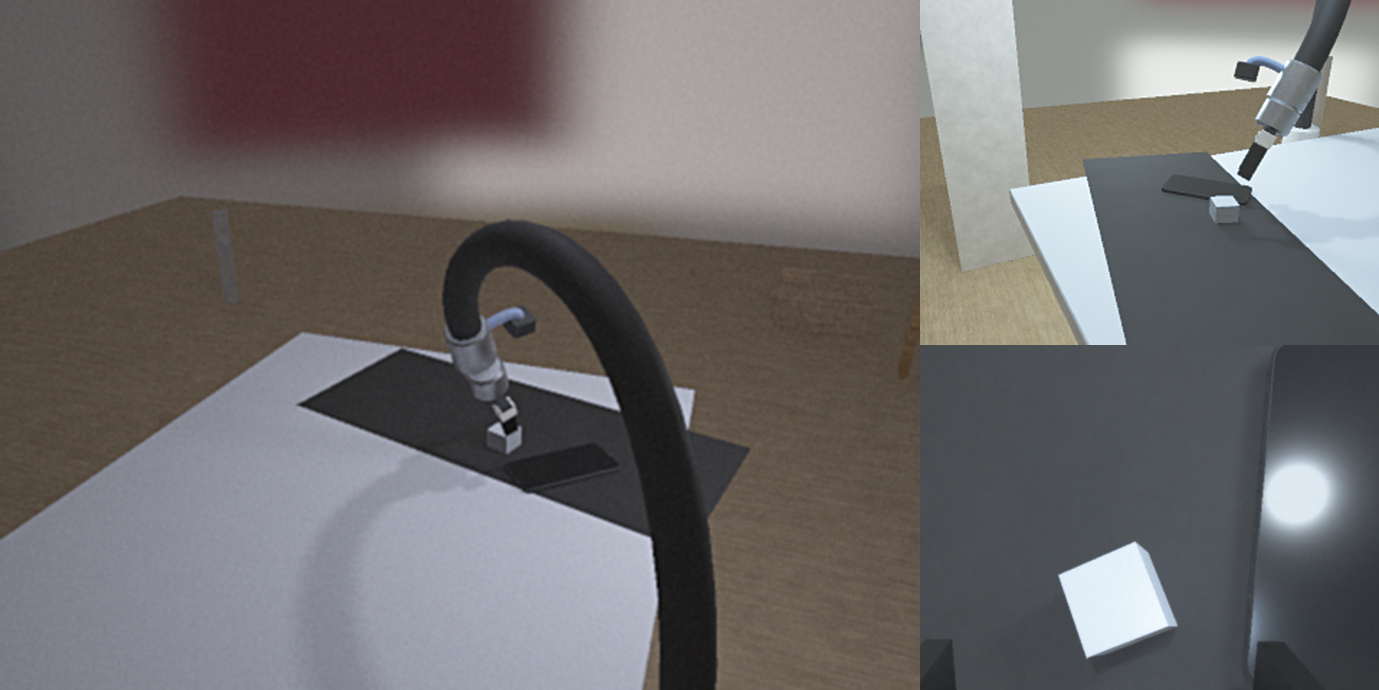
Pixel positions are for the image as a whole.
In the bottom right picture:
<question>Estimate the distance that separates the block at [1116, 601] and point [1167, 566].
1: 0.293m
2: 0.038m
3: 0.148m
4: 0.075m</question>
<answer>2</answer>
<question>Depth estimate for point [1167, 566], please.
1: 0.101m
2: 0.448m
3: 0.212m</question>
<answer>3</answer>
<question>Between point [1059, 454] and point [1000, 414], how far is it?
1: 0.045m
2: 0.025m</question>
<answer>1</answer>
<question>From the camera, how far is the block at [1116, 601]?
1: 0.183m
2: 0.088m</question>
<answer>1</answer>
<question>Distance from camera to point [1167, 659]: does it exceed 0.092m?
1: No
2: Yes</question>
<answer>2</answer>
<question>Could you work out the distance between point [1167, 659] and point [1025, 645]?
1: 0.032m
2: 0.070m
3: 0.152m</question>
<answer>2</answer>
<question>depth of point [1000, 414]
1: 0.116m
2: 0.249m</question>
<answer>2</answer>
